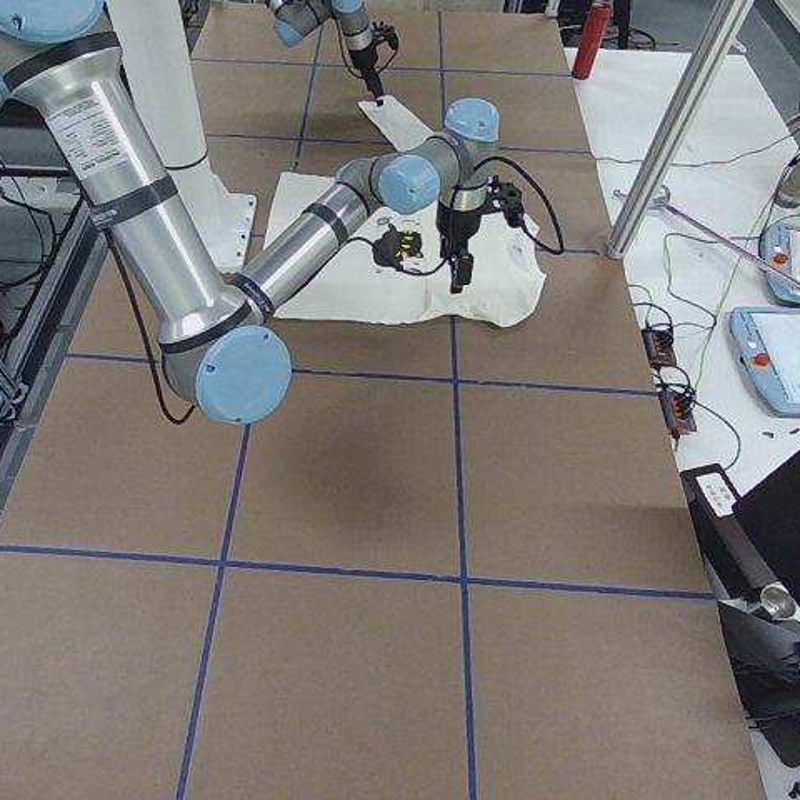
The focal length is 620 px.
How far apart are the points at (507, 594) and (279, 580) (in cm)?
36.9
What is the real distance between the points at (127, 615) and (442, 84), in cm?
170.5
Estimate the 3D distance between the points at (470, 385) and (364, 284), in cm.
34.6
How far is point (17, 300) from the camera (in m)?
2.32
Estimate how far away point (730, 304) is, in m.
1.49
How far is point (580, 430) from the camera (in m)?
1.17
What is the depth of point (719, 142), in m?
1.88
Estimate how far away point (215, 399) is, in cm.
68.2
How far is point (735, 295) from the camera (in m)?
1.51
